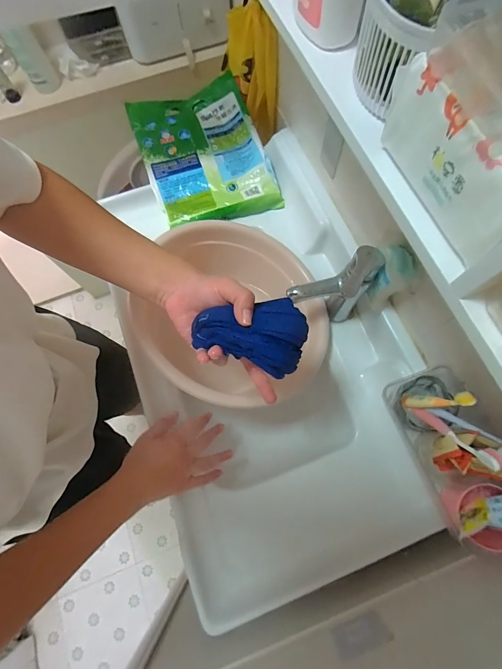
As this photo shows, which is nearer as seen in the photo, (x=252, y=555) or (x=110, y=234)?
(x=110, y=234)

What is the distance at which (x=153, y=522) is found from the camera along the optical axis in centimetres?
124.7

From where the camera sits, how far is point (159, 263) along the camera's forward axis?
1.238ft

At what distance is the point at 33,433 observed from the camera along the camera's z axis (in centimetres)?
36.2

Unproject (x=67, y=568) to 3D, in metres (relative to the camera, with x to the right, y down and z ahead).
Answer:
(-0.216, 0.276, 0.380)

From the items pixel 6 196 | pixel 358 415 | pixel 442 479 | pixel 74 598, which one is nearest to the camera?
pixel 6 196

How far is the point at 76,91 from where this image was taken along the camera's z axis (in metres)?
0.788

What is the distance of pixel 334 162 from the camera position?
0.603m

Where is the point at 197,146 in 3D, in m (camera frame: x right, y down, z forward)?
(-0.120, -0.416, 0.716)

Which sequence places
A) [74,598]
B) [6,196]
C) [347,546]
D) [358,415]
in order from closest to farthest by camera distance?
[6,196]
[347,546]
[358,415]
[74,598]

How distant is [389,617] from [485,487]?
0.206 metres

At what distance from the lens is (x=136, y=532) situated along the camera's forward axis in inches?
48.50

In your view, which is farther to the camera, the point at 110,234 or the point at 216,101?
the point at 216,101

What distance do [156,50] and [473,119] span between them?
2.717 feet

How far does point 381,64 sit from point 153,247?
28.9 centimetres

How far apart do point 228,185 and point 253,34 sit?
10.41 inches

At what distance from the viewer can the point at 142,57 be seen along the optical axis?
76.4 centimetres

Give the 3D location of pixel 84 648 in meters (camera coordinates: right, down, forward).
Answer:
(-0.576, 1.084, 1.115)

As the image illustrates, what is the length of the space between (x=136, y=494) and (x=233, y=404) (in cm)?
18.0

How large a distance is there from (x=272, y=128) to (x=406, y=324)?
0.524 m

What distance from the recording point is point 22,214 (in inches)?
13.84

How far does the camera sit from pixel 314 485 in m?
0.560

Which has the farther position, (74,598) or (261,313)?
(74,598)
